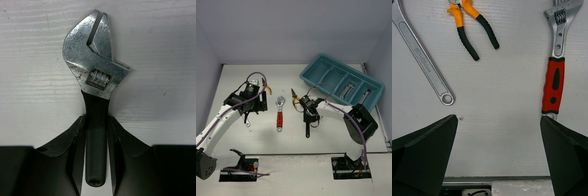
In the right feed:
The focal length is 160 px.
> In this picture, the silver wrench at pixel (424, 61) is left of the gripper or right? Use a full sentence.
Relative to the end effector, the silver wrench at pixel (424, 61) falls on the left.
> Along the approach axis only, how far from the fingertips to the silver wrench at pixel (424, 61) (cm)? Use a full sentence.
The axial distance from the jaws to the silver wrench at pixel (424, 61) is 14.4 cm.
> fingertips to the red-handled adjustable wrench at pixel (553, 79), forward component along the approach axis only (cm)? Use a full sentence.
Along where the gripper points, the separation between its tips and the red-handled adjustable wrench at pixel (553, 79) is 13.2 cm.
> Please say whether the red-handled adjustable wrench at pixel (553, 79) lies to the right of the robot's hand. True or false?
true
